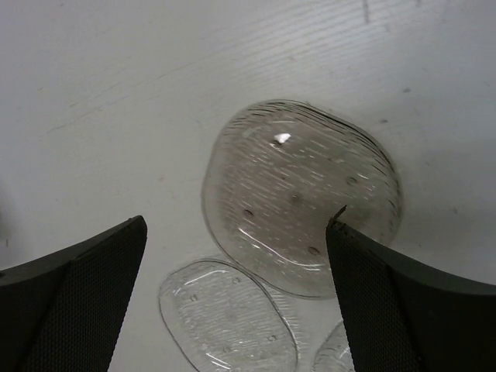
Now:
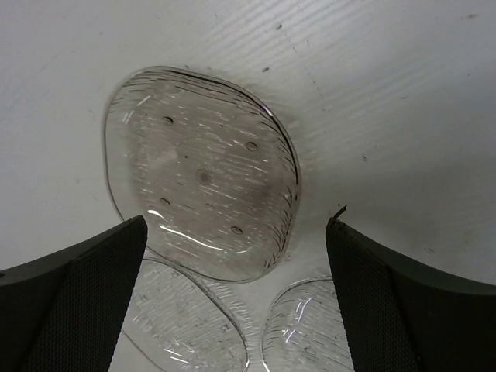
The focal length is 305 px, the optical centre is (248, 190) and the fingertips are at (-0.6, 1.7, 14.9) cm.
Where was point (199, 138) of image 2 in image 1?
[302, 165]
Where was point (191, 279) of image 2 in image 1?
[260, 286]
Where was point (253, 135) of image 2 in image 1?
[356, 172]
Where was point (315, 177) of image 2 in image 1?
[417, 215]
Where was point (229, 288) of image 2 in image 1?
[291, 302]
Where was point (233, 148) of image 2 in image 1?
[332, 180]
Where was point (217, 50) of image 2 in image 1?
[342, 96]
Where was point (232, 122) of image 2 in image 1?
[339, 157]
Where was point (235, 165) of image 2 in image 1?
[330, 194]
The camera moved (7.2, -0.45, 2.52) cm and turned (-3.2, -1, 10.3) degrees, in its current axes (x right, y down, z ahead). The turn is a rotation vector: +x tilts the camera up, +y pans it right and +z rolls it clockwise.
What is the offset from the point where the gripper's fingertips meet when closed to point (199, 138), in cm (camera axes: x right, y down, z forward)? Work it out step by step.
Same point in image 1: (302, 165)
Lens distortion: small
With the camera's turn undone = (302, 165) rotated by (3.2, 1, -10.3) degrees = (301, 138)
Parallax in x = 301 - 199 = 102 px
Pixels from centre = 301 - 248 = 53 px
Depth = (focal length * move right - pixels from centre * move ahead) / parallax = (305 * 7.2 - 53 * 2.52) / 102 = (2196 - 133.56) / 102 = 2062.44 / 102 = 20.2 cm
Right of the camera = (x - centre x) * depth / focal length = (199 - 248) * 20.2 / 305 = -3.2 cm
Down from the camera = (y - centre y) * depth / focal length = (138 - 190) * 20.2 / 305 = -3.4 cm
From the fingertips = (right, down, depth) - fingertips = (-3.2, -3.4, 20.2) - (-0.6, 1.7, 14.9) = (-2.6, -5.1, 5.3) cm
Between the fingers? no
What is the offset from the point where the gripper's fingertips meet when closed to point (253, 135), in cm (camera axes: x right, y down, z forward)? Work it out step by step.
Same point in image 1: (356, 172)
Lens distortion: small
With the camera's turn undone = (356, 172) rotated by (3.2, 1, -10.3) degrees = (356, 135)
Parallax in x = 356 - 253 = 103 px
Pixels from centre = 356 - 248 = 108 px
Depth = (focal length * move right - pixels from centre * move ahead) / parallax = (305 * 7.2 - 108 * 2.52) / 103 = (2196 - 272.16) / 103 = 1923.84 / 103 = 18.7 cm
Right of the camera = (x - centre x) * depth / focal length = (253 - 248) * 18.7 / 305 = 0.3 cm
Down from the camera = (y - centre y) * depth / focal length = (135 - 190) * 18.7 / 305 = -3.4 cm
From the fingertips = (right, down, depth) - fingertips = (0.3, -3.4, 18.7) - (-0.6, 1.7, 14.9) = (0.9, -5.1, 3.8) cm
Between the fingers? no
